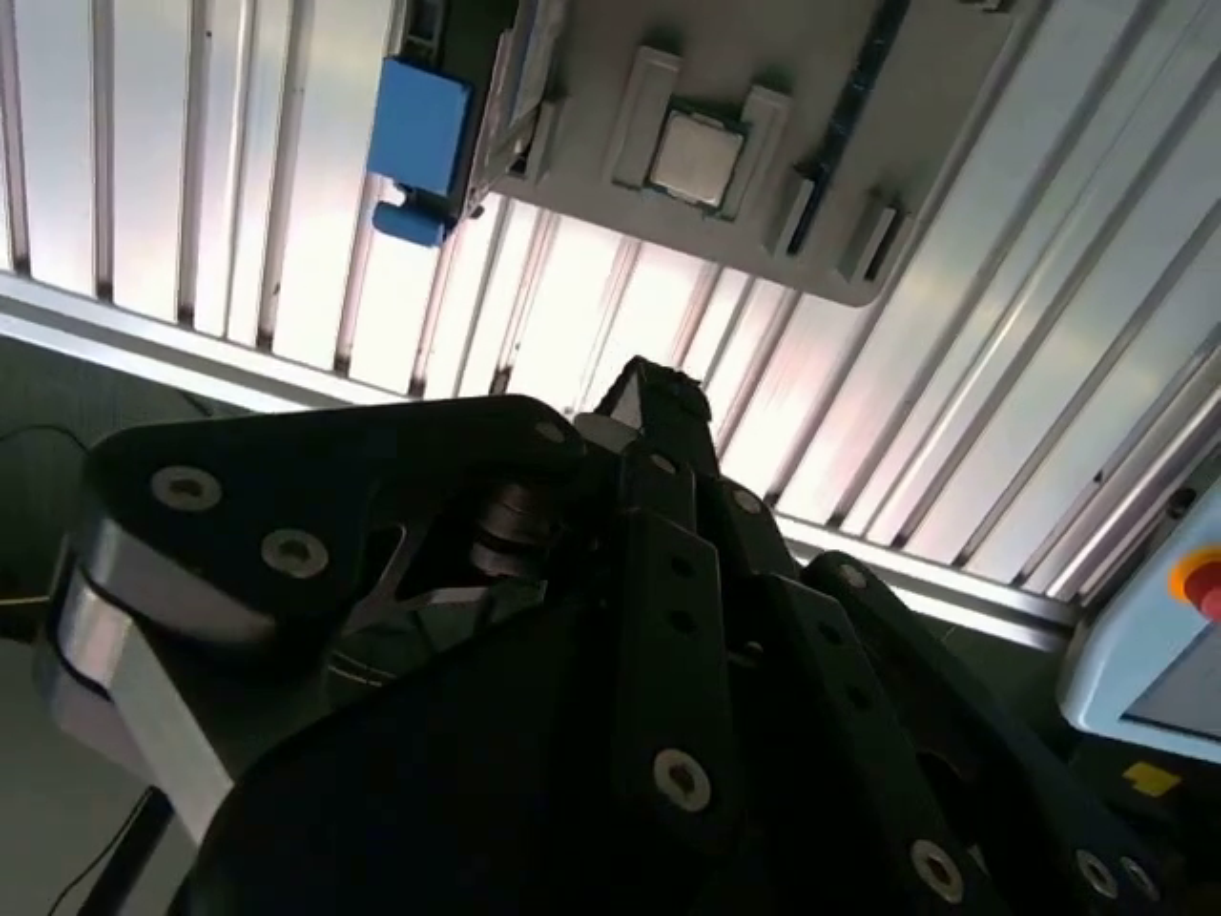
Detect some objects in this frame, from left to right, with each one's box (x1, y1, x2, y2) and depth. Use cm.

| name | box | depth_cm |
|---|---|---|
| blue plastic part | [366, 59, 471, 197] | 17.7 |
| blue plastic part | [372, 202, 446, 246] | 18.7 |
| silver square chip | [651, 111, 744, 208] | 31.4 |

